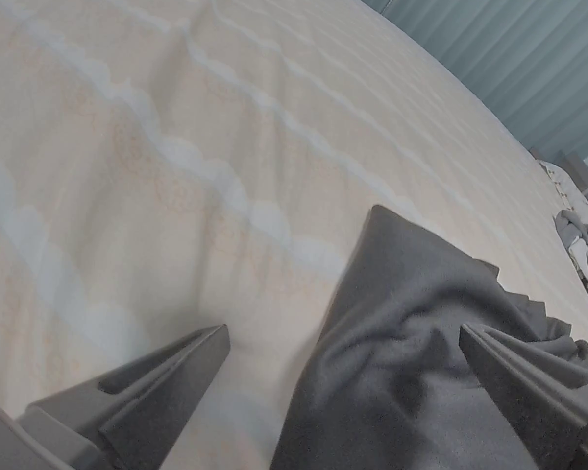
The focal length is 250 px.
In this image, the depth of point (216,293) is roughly 9.8 cm.
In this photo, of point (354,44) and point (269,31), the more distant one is point (354,44).
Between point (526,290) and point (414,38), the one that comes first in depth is point (526,290).
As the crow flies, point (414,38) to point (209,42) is 142.4 cm.
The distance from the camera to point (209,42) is 16.8 cm.
